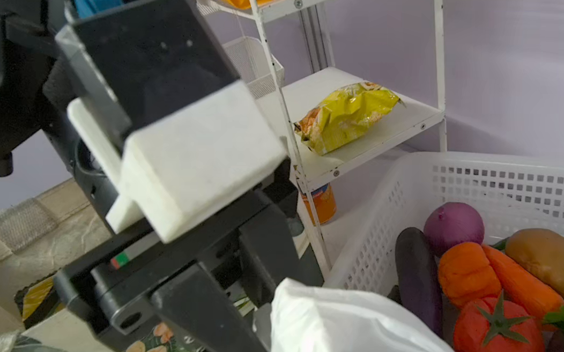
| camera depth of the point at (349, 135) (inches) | 17 |
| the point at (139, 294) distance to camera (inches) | 5 |
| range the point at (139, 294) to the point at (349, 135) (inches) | 13 |
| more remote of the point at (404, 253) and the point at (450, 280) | point at (404, 253) |
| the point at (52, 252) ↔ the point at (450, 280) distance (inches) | 15 |
